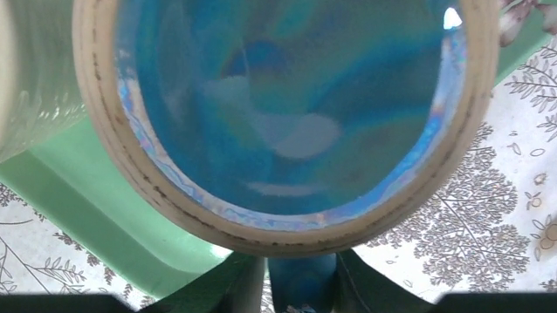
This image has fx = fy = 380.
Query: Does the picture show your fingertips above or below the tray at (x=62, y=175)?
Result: below
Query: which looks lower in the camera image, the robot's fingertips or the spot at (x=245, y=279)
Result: the spot at (x=245, y=279)
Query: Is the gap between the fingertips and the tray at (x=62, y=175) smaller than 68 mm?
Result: no
